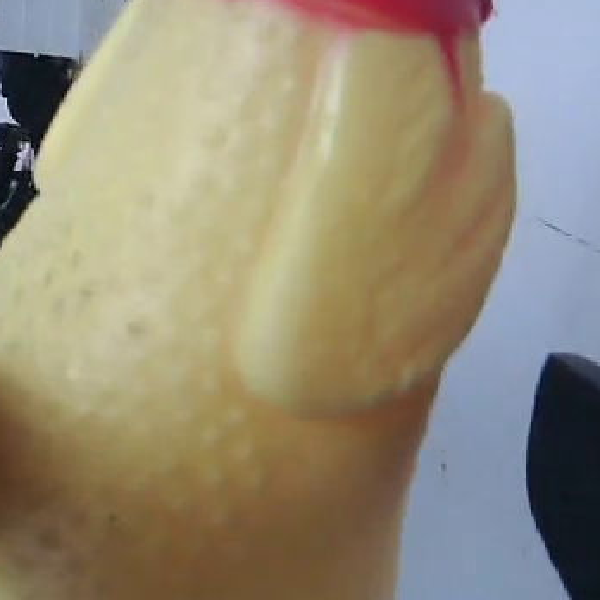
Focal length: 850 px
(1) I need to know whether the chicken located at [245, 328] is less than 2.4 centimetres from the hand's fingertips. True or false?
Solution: false
